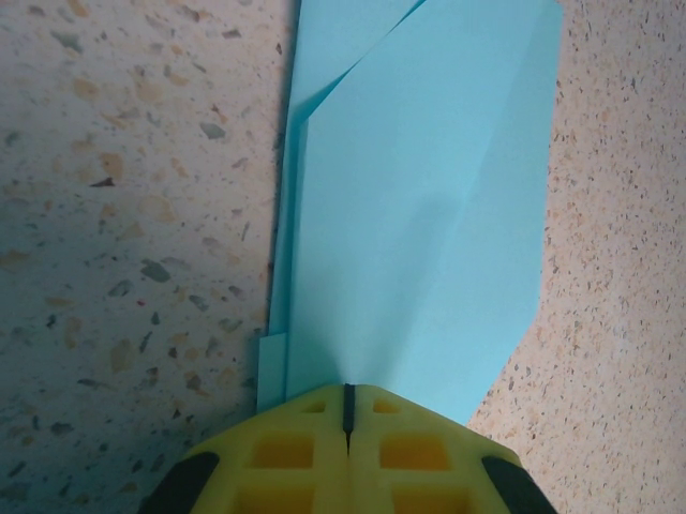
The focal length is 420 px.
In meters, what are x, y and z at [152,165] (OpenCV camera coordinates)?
(-0.032, -0.015, 0.069)

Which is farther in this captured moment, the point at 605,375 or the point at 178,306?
the point at 605,375

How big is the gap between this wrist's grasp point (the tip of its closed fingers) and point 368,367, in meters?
0.01

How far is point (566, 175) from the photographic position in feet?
0.47

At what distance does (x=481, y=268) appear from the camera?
118 mm

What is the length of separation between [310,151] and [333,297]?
0.100ft

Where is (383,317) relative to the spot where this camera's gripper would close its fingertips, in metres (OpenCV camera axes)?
(0.008, -0.020, 0.005)

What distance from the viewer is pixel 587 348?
0.538 ft

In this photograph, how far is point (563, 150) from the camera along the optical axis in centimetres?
14.0

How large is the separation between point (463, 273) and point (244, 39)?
7.8cm

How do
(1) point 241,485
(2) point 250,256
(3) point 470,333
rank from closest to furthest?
(1) point 241,485, (2) point 250,256, (3) point 470,333

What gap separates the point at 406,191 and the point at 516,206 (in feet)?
0.15

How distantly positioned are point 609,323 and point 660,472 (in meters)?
0.12

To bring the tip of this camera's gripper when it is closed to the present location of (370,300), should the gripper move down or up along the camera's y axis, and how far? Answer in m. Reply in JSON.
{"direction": "up", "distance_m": 0.024}

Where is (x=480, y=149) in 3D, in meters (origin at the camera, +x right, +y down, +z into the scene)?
(0.037, -0.029, 0.112)

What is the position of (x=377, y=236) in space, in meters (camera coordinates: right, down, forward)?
(0.008, -0.005, 0.095)

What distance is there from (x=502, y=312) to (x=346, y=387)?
63mm

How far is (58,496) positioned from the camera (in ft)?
0.21

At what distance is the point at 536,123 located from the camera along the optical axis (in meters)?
0.13

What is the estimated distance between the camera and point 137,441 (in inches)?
2.81

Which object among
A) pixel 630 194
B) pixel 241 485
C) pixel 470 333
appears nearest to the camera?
pixel 241 485

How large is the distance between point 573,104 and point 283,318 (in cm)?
12.6

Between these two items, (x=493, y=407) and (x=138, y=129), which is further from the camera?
(x=493, y=407)

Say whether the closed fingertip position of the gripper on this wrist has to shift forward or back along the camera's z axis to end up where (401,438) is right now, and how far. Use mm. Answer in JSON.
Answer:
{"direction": "back", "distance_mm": 23}

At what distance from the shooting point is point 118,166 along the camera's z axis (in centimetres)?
6.6

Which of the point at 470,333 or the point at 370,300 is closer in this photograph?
the point at 370,300

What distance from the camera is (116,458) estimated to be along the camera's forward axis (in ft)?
0.23
